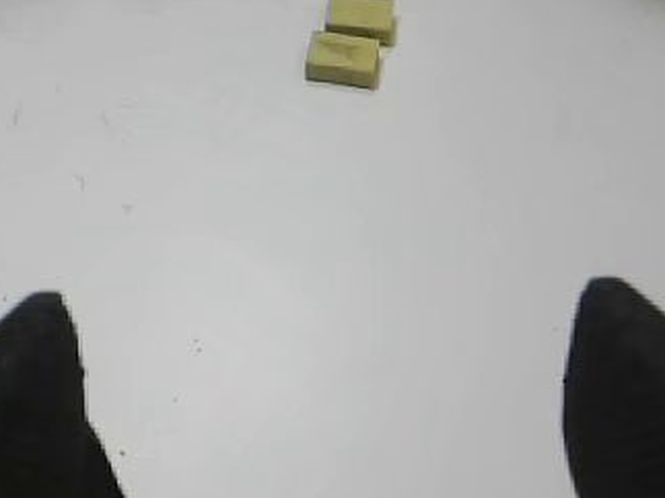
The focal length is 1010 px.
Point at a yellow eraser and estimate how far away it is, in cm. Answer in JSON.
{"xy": [338, 58], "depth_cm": 44.3}
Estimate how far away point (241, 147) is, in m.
0.425
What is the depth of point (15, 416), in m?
0.097
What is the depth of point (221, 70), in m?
0.452
